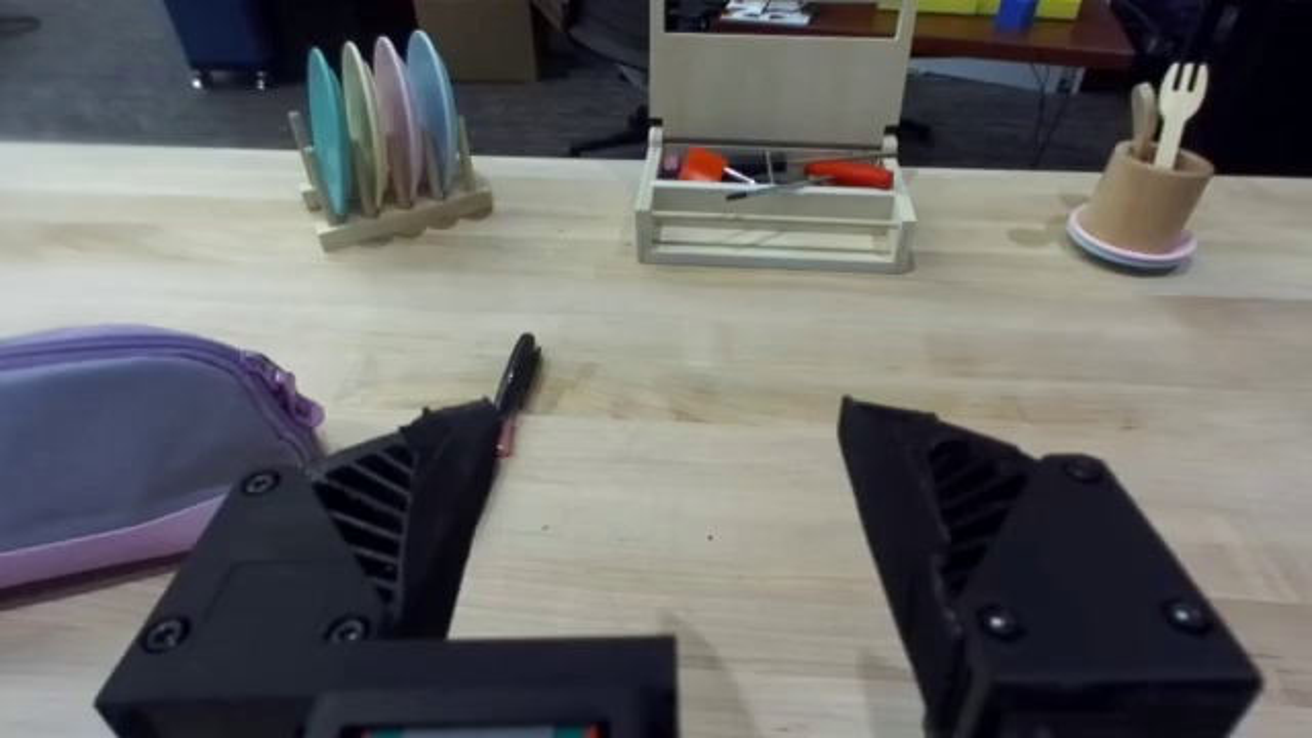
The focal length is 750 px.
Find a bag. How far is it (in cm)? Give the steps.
Pixel: (124, 443)
Edges: (161, 329), (161, 558)
Apparent size = 558 - 329 = 229 px
Real size ~ 10.2 cm
Distance = focal length * real size / apparent size = 750 * 10.2 / 229 = 33.4 cm
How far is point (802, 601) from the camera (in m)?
0.32
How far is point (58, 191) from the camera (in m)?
0.60
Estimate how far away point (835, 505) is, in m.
0.36
